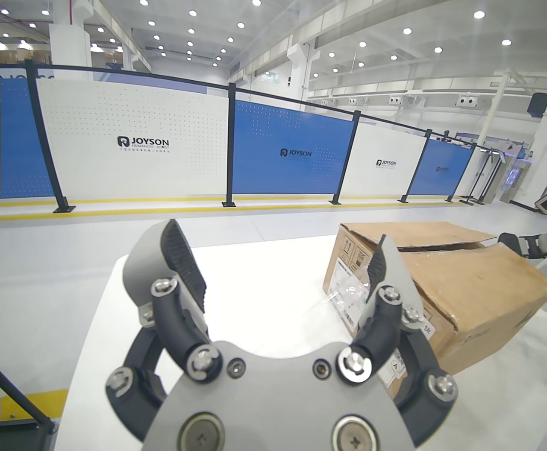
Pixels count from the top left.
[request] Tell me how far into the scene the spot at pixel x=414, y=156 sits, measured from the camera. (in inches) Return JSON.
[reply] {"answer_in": 117.5}
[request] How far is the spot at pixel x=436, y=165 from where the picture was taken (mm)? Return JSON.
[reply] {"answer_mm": 3268}
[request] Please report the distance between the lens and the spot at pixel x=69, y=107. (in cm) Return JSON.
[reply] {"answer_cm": 145.1}
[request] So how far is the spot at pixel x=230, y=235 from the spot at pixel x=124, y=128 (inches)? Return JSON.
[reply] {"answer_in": 50.7}
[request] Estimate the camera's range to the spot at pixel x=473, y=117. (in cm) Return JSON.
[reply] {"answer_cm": 589.4}
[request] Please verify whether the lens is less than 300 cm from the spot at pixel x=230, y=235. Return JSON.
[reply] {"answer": true}
